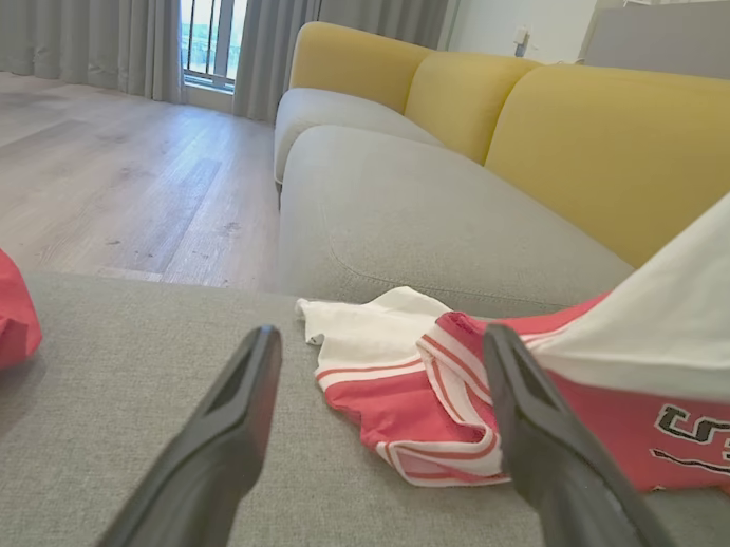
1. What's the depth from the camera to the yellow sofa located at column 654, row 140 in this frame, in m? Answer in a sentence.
In this image, the depth of the yellow sofa located at column 654, row 140 is roughly 0.946 metres.
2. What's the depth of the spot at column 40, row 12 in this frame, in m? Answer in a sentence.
In this image, the depth of the spot at column 40, row 12 is roughly 3.139 metres.
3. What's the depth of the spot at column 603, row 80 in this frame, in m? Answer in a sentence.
In this image, the depth of the spot at column 603, row 80 is roughly 1.197 metres.
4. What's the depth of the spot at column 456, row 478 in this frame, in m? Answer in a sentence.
In this image, the depth of the spot at column 456, row 478 is roughly 0.245 metres.
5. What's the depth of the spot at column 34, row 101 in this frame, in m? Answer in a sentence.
In this image, the depth of the spot at column 34, row 101 is roughly 2.572 metres.
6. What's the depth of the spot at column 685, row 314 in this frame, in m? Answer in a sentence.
In this image, the depth of the spot at column 685, row 314 is roughly 0.235 metres.
